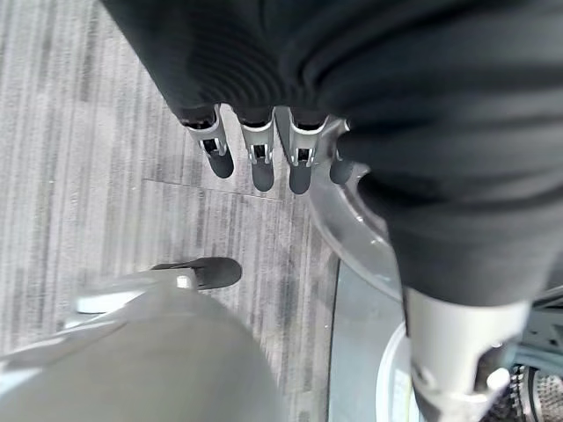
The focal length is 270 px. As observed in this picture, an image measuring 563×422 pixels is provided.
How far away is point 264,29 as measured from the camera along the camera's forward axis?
5.8 cm

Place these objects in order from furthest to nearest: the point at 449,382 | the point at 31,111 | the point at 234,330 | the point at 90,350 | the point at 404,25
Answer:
the point at 31,111 → the point at 234,330 → the point at 90,350 → the point at 449,382 → the point at 404,25

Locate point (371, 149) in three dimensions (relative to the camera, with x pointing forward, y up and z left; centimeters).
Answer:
(6.5, 1.9, -2.0)

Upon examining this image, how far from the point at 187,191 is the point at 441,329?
0.548 metres

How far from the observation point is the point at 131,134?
0.524 m

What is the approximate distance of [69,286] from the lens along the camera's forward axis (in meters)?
0.497

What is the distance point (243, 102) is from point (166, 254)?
0.516 m

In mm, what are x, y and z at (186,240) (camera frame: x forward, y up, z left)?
(556, -27, 204)

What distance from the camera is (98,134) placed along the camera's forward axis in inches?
19.98

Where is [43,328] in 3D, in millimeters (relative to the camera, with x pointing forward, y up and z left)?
(484, -179, 431)

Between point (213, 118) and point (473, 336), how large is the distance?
12.6 centimetres

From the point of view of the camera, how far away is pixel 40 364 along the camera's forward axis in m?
0.138

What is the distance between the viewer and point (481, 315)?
0.220ft

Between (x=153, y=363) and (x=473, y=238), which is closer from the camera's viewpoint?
(x=473, y=238)

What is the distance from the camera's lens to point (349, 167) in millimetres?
146

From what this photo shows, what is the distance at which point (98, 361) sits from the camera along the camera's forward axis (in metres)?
0.144

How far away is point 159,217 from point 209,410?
470 millimetres

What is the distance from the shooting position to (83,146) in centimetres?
50.1

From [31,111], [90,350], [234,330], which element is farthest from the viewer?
[31,111]

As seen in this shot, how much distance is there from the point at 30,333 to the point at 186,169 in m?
0.396

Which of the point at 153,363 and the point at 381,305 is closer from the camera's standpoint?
the point at 153,363

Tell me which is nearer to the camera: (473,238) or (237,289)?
(473,238)

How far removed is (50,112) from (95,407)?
56.7 cm
